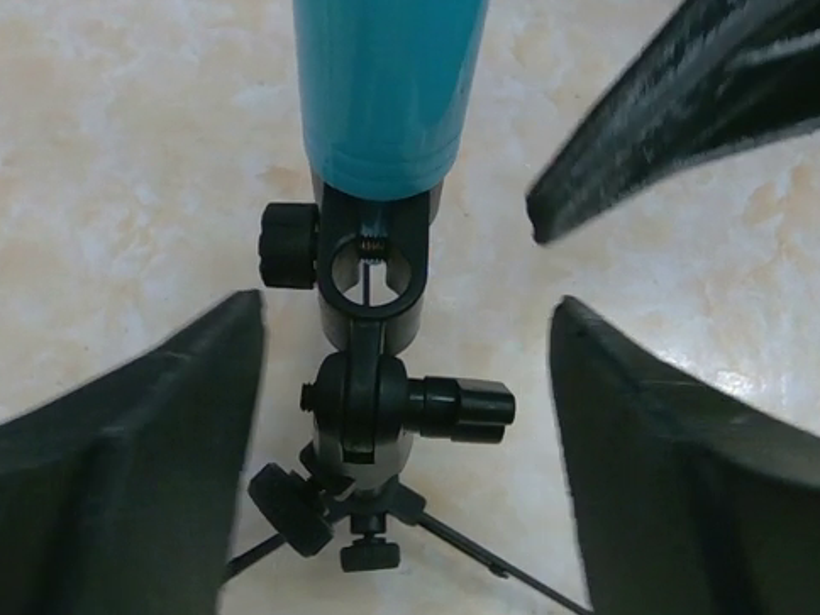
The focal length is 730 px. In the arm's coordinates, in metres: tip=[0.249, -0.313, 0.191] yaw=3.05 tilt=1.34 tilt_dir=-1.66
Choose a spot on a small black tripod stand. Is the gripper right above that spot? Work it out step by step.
Small black tripod stand: at (341, 236)
Spot straight below the gripper: (399, 315)
Error right in the picture ≈ -0.011 m
Error up in the picture ≈ 0.013 m
Picture right, in the arm's axes = (cos(yaw), sin(yaw)) = (cos(3.05), sin(3.05)) = (-0.996, 0.091)
Picture up, in the arm's axes = (-sin(yaw), cos(yaw)) = (-0.091, -0.996)
Move = error right × picture right + error up × picture up = -0.011 × (-0.996, 0.091) + 0.013 × (-0.091, -0.996) = (0.010, -0.014) m
Target = tip + move = (0.249, -0.313) + (0.010, -0.014) = (0.259, -0.327) m
Distance to move = √(0.010² + (-0.014)²) = 0.017 m
Lined up (within 0.02 m)? 0.017 < 0.02, so yes
